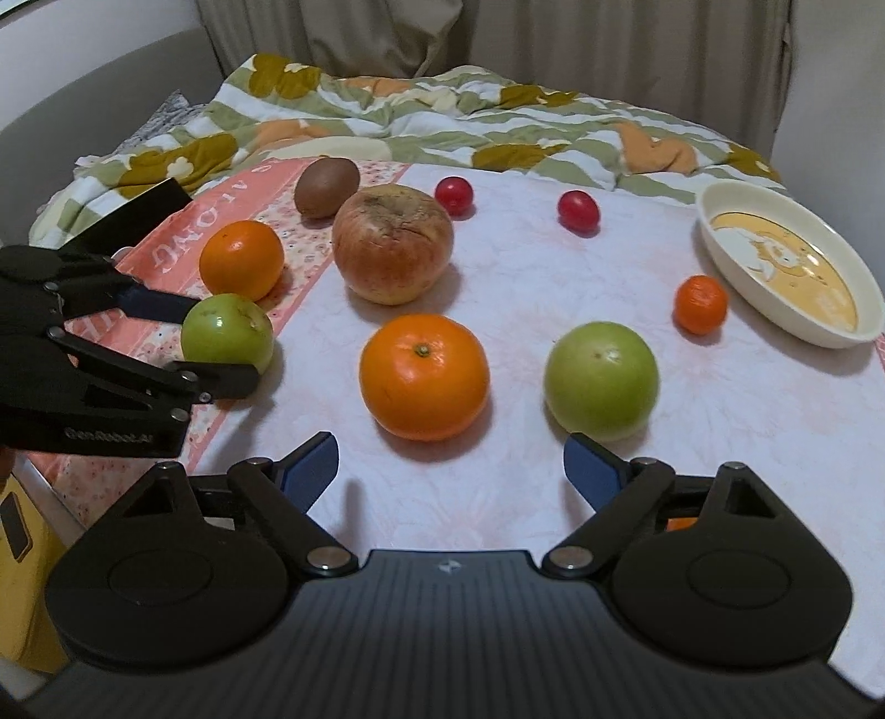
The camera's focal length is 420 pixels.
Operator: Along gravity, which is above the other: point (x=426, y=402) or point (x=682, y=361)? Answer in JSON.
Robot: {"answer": "point (x=426, y=402)"}
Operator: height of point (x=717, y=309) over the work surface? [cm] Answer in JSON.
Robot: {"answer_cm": 2.4}
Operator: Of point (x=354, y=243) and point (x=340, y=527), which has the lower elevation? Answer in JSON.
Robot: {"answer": "point (x=340, y=527)"}
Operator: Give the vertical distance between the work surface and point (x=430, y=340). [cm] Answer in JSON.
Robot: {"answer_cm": 4.4}
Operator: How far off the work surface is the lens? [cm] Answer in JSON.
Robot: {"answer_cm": 17.5}
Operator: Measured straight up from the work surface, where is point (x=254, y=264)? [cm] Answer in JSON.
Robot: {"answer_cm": 3.1}
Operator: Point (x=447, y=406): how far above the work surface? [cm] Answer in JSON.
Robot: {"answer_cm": 3.1}
